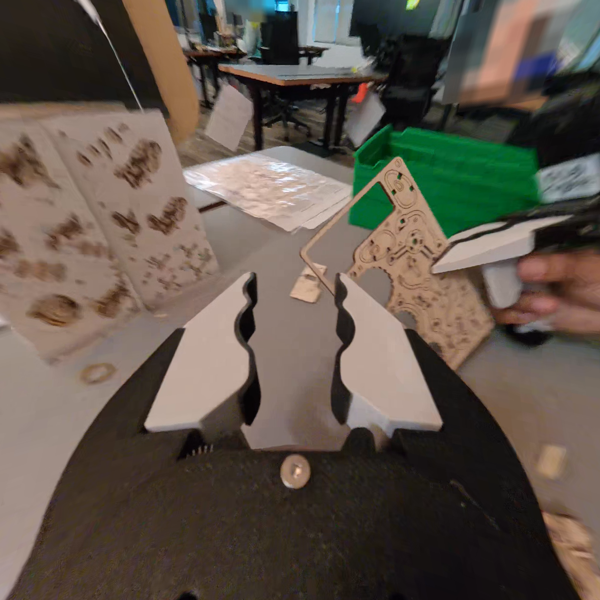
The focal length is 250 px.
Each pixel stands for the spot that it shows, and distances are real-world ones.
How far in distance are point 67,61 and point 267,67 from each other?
262.3 centimetres

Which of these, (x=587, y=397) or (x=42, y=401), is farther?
(x=587, y=397)

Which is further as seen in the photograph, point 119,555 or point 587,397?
point 587,397

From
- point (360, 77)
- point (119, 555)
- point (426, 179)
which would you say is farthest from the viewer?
point (360, 77)

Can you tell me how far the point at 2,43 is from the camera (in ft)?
0.551

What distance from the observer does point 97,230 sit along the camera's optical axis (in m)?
0.208

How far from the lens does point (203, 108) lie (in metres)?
3.891

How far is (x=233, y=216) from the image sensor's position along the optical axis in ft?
1.314

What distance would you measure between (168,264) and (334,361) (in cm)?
19.5

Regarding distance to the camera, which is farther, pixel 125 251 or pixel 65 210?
pixel 125 251

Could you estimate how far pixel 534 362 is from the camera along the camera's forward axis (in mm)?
254

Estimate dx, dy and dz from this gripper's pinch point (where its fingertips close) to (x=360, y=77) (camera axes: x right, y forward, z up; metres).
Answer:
(0.540, 2.096, 1.972)

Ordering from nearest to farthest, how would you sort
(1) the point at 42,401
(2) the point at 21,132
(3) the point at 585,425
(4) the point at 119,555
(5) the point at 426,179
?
1. (4) the point at 119,555
2. (2) the point at 21,132
3. (1) the point at 42,401
4. (3) the point at 585,425
5. (5) the point at 426,179

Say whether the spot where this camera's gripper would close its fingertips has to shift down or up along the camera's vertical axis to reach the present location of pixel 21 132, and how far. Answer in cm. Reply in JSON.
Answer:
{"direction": "up", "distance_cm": 9.5}

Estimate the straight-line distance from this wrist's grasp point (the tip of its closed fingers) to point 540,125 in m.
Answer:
0.240

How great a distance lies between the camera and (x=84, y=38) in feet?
0.635

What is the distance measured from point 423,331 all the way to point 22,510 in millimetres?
280

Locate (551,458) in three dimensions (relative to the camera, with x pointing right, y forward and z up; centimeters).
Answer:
(18.8, 18.8, -11.8)

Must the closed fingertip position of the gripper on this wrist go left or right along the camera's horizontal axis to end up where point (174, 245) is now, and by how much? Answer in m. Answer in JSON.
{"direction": "left", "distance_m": 0.130}

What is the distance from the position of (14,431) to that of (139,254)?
0.514 ft

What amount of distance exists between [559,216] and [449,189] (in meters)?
0.143

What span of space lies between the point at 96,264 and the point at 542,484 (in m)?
0.384

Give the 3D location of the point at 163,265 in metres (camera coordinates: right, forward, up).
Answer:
(-0.139, 0.258, 0.036)

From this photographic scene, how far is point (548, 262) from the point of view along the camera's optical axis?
0.184 metres

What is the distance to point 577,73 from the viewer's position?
97.6cm

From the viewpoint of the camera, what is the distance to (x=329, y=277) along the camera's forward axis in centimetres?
32.2

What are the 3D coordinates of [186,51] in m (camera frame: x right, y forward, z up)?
(-1.350, 2.983, 2.946)
